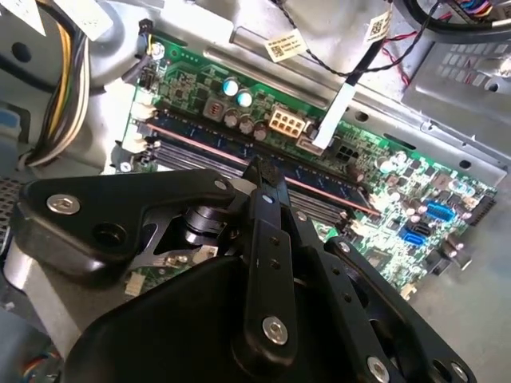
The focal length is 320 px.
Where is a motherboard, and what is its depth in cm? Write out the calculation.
Pixel: (403, 207)
Endpoints: (135, 94), (462, 247)
Size in the image = sqrt((462 - 135)^2 + (247 - 94)^2) = 361 px
Real size: about 24.0 cm
Distance from the camera = focal length * real size / size in the image = 320 * 24.0 / 361 = 21.3 cm
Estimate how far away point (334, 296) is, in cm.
8.0
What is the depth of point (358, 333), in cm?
7.1
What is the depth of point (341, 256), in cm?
11.4
